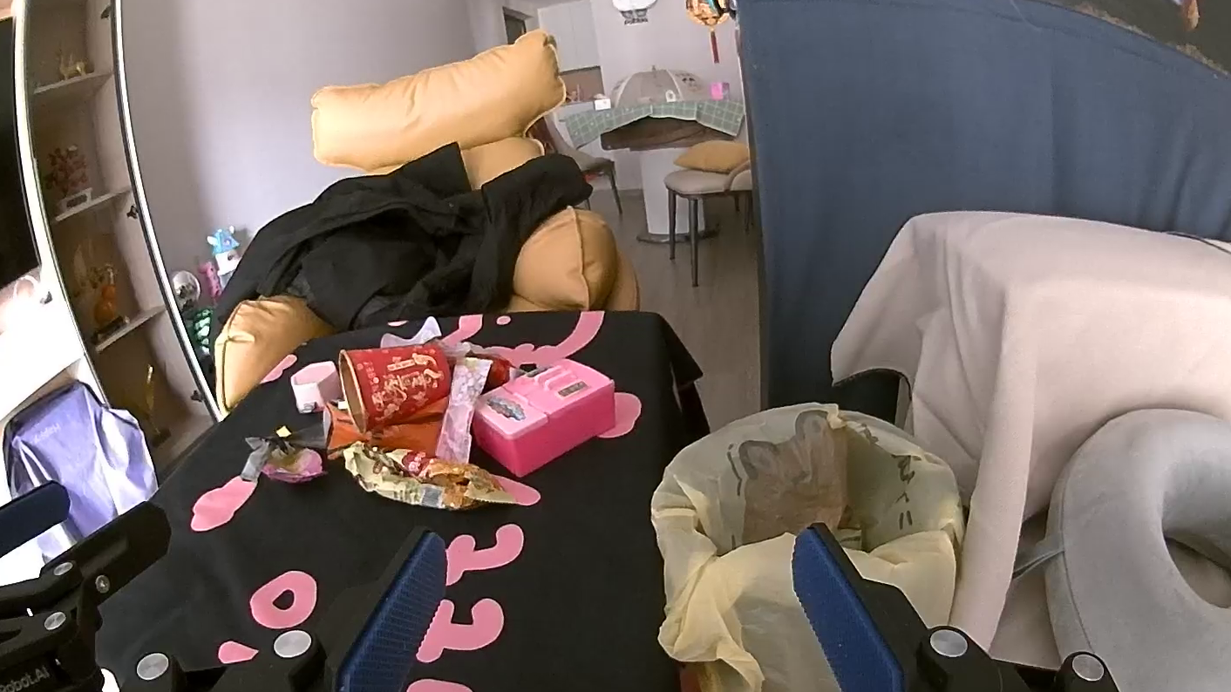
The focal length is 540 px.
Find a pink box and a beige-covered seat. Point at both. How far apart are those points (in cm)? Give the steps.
Pink box: at (533, 419), depth ≈ 42.0 cm
Beige-covered seat: at (485, 101), depth ≈ 108.7 cm
Offset across the image ≈ 73.7 cm
Depth offset = 108.7 − 42.0 = 66.7 cm
Total distance = √(offset across the image² + depth offset²) = √(73.7² + 66.7²) = 99.4 cm
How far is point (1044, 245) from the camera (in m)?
0.317
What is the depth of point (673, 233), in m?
2.643
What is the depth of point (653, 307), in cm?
220.0
